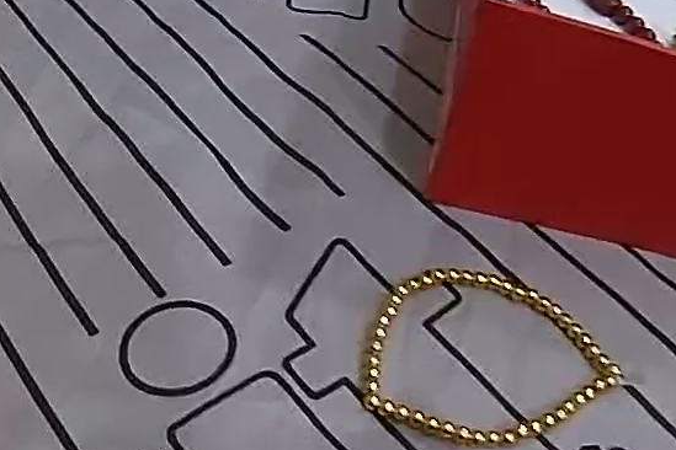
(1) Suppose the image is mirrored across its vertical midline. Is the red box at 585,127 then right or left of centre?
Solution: left
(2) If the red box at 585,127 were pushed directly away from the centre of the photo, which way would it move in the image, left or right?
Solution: right
